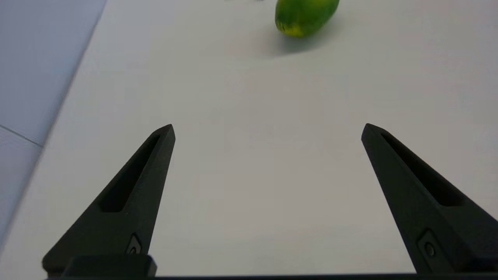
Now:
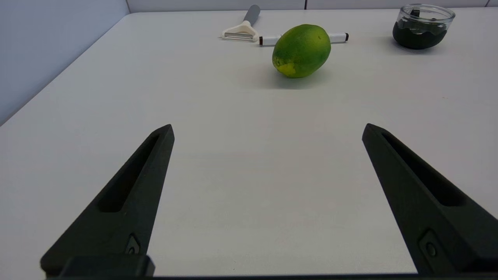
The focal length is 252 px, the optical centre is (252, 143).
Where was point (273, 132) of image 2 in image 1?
[285, 112]
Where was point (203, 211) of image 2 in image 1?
[231, 208]
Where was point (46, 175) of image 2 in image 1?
[92, 188]
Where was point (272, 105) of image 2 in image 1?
[281, 77]
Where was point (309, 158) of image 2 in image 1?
[324, 138]
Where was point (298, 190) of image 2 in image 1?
[316, 175]
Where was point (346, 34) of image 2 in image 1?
out of view
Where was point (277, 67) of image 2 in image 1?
[283, 32]
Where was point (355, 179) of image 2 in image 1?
hidden
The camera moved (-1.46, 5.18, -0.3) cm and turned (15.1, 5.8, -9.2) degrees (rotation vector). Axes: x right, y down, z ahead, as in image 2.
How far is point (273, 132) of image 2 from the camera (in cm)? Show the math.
Match in image 1: (285, 112)
Lens distortion: small
Without the rotation = (285, 112) rotated by (-15.1, -5.8, 9.2) degrees = (259, 182)
Shift in y = 182 - 132 = 50 px
Pixels from centre = 182 - 143 = 39 px
Depth = (focal length × move down - pixels from centre × move ahead) / shift = (252 × 5.18 - 39 × (-0.3)) / 50 = (1305.36 - (-11.7)) / 50 = 1317.06 / 50 = 26.3 cm
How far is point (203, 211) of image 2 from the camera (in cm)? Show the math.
Match in image 1: (231, 208)
Lens distortion: small
Without the rotation = (231, 208) rotated by (-15.1, -5.8, 9.2) degrees = (184, 280)
Shift in y = 280 - 211 = 69 px
Pixels from centre = 280 - 143 = 137 px
Depth = (focal length × move down - pixels from centre × move ahead) / shift = (252 × 5.18 - 137 × (-0.3)) / 69 = (1305.36 - (-41.1)) / 69 = 1346.46 / 69 = 19.5 cm
